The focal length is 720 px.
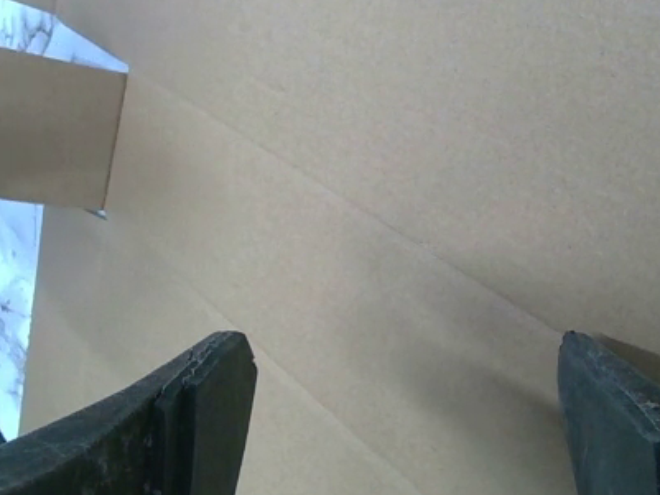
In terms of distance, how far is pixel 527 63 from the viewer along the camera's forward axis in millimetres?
150

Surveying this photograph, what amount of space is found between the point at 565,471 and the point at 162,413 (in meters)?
0.092

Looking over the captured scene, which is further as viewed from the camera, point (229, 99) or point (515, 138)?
point (229, 99)

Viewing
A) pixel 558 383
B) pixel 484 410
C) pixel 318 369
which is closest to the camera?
pixel 558 383

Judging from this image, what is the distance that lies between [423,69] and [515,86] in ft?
0.090

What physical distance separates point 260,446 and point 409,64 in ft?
0.430

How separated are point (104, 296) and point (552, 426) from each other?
210 millimetres

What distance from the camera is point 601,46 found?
0.449 feet

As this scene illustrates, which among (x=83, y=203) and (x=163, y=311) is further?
(x=83, y=203)

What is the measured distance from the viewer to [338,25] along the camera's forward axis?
0.192 metres

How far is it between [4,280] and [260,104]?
232mm

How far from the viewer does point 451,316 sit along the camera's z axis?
0.171 metres

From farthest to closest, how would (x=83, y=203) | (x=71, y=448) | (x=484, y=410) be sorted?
1. (x=83, y=203)
2. (x=484, y=410)
3. (x=71, y=448)

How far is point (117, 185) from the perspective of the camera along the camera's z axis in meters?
0.291

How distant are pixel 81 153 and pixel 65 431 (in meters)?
0.208

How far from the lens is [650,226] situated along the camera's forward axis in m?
0.132

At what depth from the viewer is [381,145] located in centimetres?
18.4

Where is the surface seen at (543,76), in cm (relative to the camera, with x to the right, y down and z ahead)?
(4.5, -3.6, 14.7)

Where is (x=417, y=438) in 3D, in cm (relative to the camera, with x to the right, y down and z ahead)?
(2.3, 4.9, 18.3)

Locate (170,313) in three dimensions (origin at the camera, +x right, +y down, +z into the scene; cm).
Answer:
(-5.7, 2.4, 27.0)

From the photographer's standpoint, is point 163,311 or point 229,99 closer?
point 229,99

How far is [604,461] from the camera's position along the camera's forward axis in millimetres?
104

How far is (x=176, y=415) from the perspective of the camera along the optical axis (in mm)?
108
